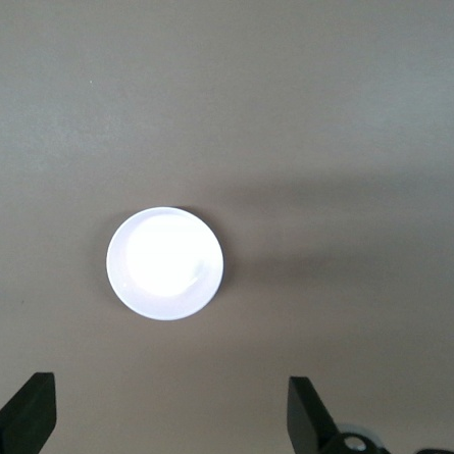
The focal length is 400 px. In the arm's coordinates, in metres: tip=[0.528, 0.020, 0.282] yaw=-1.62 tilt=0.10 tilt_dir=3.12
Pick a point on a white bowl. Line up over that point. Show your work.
White bowl: at (165, 257)
Where the gripper would land: (186, 258)
Offset right in the image ≈ -0.023 m
Offset up in the image ≈ 0.001 m
Image right, in the arm's axes = (cos(yaw), sin(yaw)) = (cos(-1.62), sin(-1.62)) = (-0.049, -0.999)
Image up, in the arm's axes = (-sin(yaw), cos(yaw)) = (0.999, -0.049)
Move = offset right · image right + offset up · image up = -0.023 · (-0.049, -0.999) + 0.001 · (0.999, -0.049) = (0.002, 0.023) m
Target = tip + move = (0.528, 0.020) + (0.002, 0.023) = (0.530, 0.043) m
Distance to move = √(0.002² + 0.023²) = 0.023 m
Lined up before the move (within 0.02 m)? 0.023 ≥ 0.02, so no
